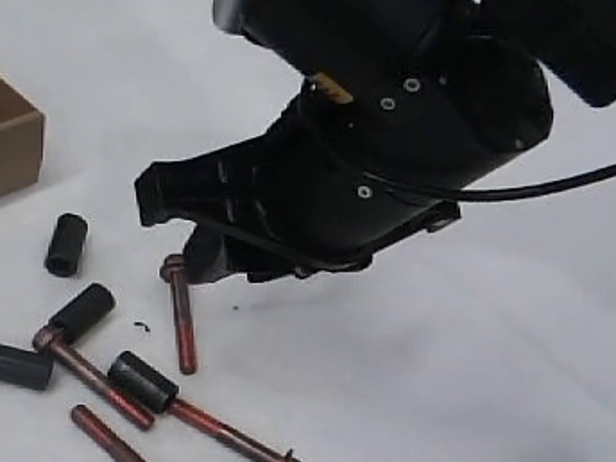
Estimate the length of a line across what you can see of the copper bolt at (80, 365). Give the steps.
Actual size ~ 7.2 cm
Endpoints: (37, 332), (153, 420)
Size in the image = sqrt((153 - 37)**2 + (420 - 332)**2) = 146 px
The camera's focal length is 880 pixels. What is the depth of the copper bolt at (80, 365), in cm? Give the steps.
Distance = focal length * actual size / size in the image = 880 * 7.2 / 146 = 43.4 cm
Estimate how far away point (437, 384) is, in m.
0.507
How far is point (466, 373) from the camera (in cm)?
51.7
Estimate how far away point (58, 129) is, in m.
0.551
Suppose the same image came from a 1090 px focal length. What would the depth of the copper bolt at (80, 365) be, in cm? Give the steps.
Distance = focal length * actual size / size in the image = 1090 * 7.2 / 146 = 53.8 cm
